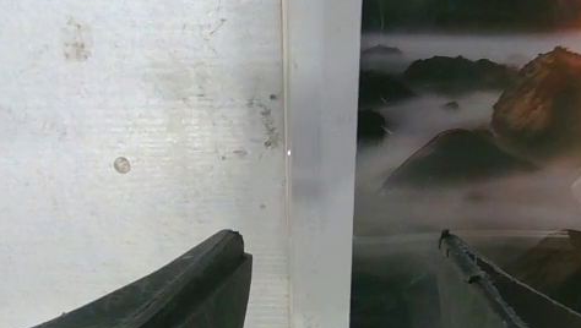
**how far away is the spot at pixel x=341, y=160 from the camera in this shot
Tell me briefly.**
That's 21.7 cm.

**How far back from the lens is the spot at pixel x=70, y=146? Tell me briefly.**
Around 22.2 cm.

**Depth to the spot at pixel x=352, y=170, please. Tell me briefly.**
It's about 21.9 cm away.

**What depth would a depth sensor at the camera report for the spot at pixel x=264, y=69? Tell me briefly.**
Around 20.6 cm.

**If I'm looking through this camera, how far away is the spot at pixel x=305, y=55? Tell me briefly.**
Roughly 20.2 cm.

